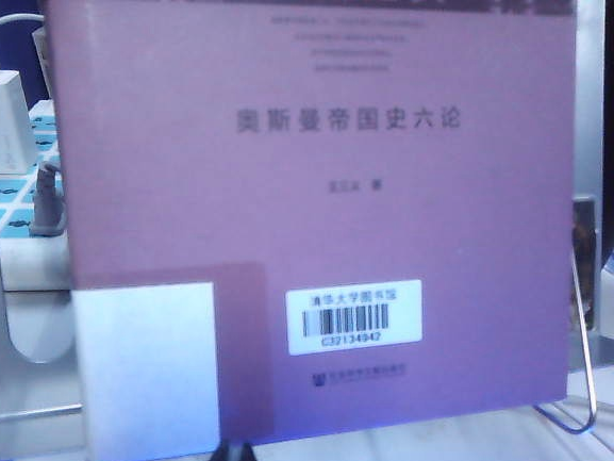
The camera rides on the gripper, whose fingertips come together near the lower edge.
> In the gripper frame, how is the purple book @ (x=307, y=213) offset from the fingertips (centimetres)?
right: 1.5 cm / up: 3.0 cm / forward: 4.7 cm
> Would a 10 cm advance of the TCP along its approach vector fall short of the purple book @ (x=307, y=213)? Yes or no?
no
